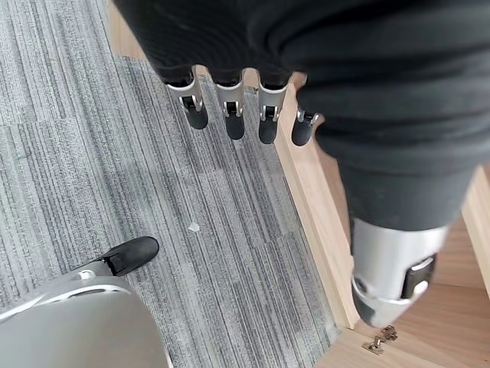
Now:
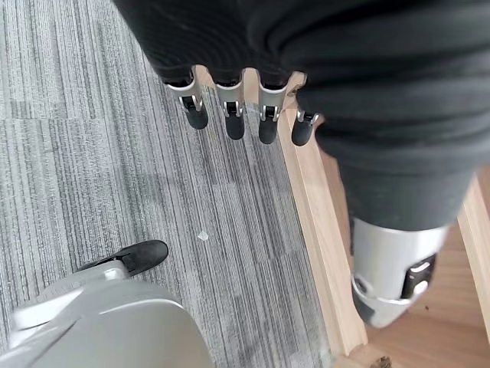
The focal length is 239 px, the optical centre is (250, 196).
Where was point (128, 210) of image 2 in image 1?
[112, 209]
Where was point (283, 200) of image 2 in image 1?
[275, 182]
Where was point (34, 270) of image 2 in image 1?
[24, 279]
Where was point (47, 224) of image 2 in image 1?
[30, 232]
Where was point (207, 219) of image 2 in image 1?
[197, 210]
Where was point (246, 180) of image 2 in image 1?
[233, 165]
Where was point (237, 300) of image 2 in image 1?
[236, 286]
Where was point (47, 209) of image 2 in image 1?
[28, 217]
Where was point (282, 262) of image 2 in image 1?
[279, 244]
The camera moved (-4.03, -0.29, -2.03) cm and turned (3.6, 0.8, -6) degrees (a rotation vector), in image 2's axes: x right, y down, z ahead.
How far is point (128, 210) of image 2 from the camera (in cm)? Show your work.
Match in image 1: (112, 209)
Lens distortion: small
Without the rotation = (112, 209) rotated by (-3.6, -0.8, 6) degrees = (106, 209)
Parallax in x = 106 - 128 = -22 px
Pixels from centre = 106 - 250 = -144 px
Depth = (focal length × move right - pixels from centre × move ahead) / parallax = (239 × (-4.03) - (-144) × (-2.03)) / (-22) = (-963.17 - 292.32) / (-22) = -1255.49 / (-22) = 57.1 cm
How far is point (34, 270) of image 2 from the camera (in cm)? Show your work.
Match in image 1: (24, 279)
Lens distortion: small
Without the rotation = (24, 279) rotated by (-3.6, -0.8, 6) degrees = (4, 272)
Parallax in x = 4 - 34 = -30 px
Pixels from centre = 4 - 250 = -246 px
Depth = (focal length × move right - pixels from centre × move ahead) / parallax = (239 × (-4.03) - (-246) × (-2.03)) / (-30) = (-963.17 - 499.38) / (-30) = -1462.55 / (-30) = 48.8 cm
